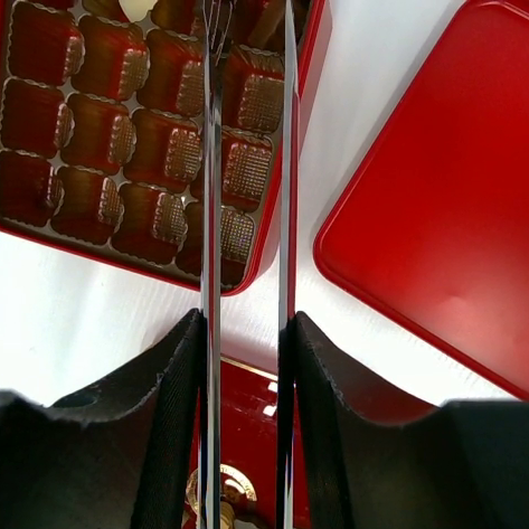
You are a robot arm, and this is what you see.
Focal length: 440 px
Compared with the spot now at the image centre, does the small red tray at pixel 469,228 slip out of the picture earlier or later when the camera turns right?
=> Later.
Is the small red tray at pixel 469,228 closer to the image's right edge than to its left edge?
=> Yes.
